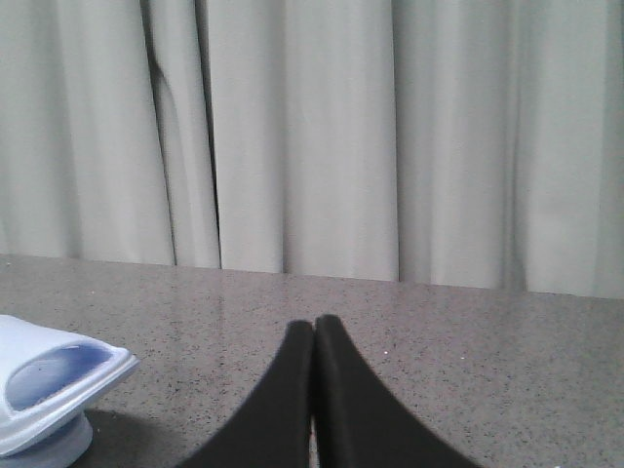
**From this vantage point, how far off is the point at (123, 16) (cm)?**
around 66.7 centimetres

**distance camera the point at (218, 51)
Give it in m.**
around 0.646 metres

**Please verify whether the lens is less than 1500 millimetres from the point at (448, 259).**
yes

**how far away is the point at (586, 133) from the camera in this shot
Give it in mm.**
around 581 millimetres

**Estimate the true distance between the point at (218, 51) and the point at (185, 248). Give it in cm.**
around 29.2 centimetres

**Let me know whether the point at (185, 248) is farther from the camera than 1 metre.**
no

